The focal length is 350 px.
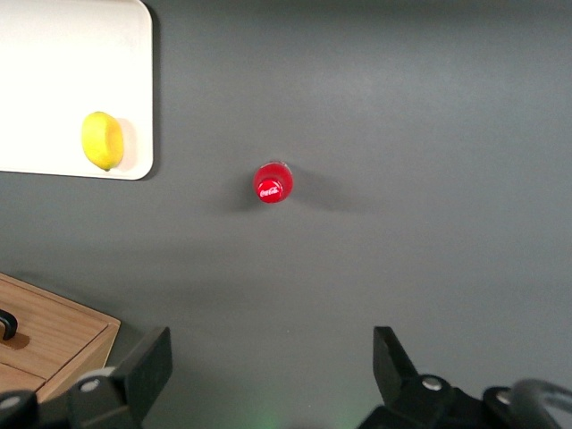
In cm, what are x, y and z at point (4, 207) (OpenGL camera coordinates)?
(-46.3, 1.2, -55.4)

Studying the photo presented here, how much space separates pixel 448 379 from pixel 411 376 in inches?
25.12

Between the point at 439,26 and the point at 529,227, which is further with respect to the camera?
the point at 529,227

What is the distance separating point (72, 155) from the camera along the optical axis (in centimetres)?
53.7

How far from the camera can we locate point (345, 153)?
1.785ft

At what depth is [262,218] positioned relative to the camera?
1.846 ft

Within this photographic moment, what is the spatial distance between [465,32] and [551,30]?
12.7cm

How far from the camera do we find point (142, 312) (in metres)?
0.593

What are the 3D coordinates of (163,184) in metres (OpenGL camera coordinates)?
(-0.203, 0.049, -0.550)

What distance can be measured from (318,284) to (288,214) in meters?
0.133

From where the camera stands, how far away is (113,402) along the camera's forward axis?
3.47 inches

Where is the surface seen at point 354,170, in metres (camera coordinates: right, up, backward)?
(0.102, 0.071, -0.549)

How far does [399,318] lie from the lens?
1.974ft

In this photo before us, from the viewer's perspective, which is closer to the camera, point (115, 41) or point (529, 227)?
point (115, 41)

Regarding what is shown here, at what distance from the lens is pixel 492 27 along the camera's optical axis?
1.669 feet

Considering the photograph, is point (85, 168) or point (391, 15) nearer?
point (391, 15)

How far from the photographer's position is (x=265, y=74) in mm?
520

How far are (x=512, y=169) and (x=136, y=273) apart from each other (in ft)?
2.110

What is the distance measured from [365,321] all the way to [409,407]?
54.6 centimetres

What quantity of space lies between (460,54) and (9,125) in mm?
700

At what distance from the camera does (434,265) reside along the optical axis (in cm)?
58.3
